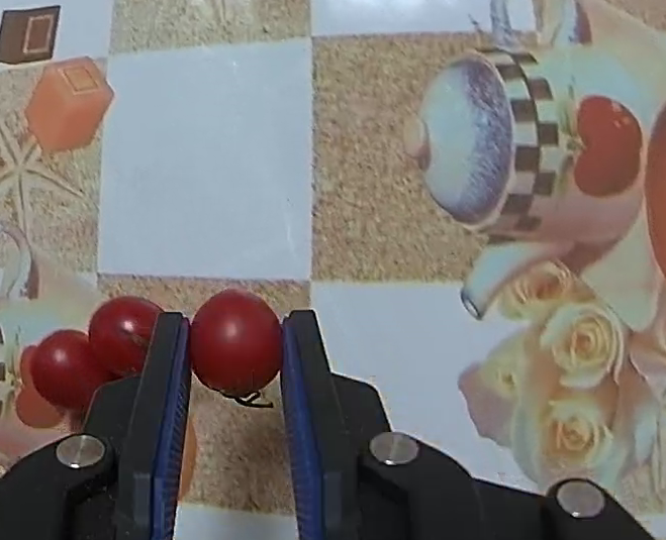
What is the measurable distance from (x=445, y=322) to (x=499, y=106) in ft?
0.19

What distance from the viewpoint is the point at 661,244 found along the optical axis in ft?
0.49

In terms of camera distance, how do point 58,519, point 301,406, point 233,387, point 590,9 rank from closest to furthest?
point 58,519, point 301,406, point 233,387, point 590,9

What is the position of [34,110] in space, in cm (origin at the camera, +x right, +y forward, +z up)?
(-9.3, 17.4, 4.9)

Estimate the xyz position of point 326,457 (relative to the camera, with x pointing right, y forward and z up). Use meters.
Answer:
(0.000, 0.082, -0.026)

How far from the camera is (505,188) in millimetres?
155

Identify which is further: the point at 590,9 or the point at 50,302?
the point at 50,302

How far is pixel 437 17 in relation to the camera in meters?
0.16

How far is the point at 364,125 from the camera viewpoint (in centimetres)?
16.0

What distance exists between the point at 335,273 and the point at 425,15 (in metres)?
0.07

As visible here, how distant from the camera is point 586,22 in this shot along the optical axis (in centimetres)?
15.1

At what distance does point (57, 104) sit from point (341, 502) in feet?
0.50

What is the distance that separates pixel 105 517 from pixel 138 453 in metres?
0.01

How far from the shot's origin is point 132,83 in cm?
16.9

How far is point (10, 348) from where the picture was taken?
0.18 metres

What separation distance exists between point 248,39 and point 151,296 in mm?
78

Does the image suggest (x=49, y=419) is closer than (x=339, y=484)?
No

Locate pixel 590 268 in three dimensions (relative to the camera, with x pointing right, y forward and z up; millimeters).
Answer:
(67, 152, -2)

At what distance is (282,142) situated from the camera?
0.536 feet

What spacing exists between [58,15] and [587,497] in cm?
19.2

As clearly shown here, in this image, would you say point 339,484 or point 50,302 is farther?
point 50,302

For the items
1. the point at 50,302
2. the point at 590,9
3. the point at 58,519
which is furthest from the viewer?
the point at 50,302

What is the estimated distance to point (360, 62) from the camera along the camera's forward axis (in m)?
0.16
